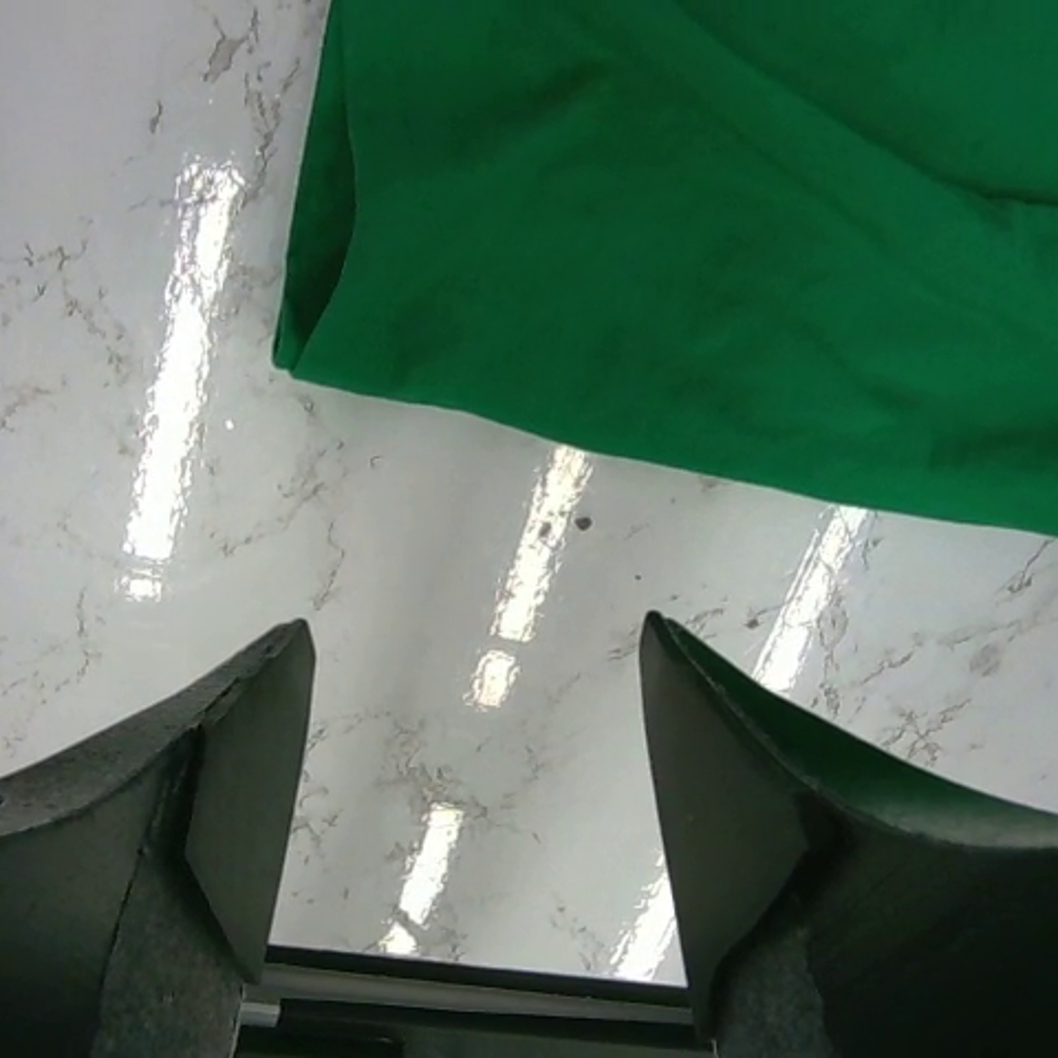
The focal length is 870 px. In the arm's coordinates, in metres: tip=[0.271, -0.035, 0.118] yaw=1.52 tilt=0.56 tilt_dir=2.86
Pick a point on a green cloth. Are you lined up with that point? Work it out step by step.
Green cloth: pixel (838, 252)
Going straight down, the gripper lands at: (424, 473)
Error right in the picture ≈ 0.116 m
Error up in the picture ≈ 0.061 m
Picture right, in the arm's axes = (cos(yaw), sin(yaw)) = (cos(1.52), sin(1.52)) = (0.051, 0.999)
Picture up, in the arm's axes = (-sin(yaw), cos(yaw)) = (-0.999, 0.051)
Move = error right * picture right + error up * picture up = 0.116 * (0.051, 0.999) + 0.061 * (-0.999, 0.051) = (-0.055, 0.119) m
Target = tip + move = (0.271, -0.035) + (-0.055, 0.119) = (0.216, 0.084) m
Distance to move = sqrt((-0.055)^2 + 0.119^2) = 0.131 m
Lined up (within 0.02 m)? 0.131 >= 0.02, so no
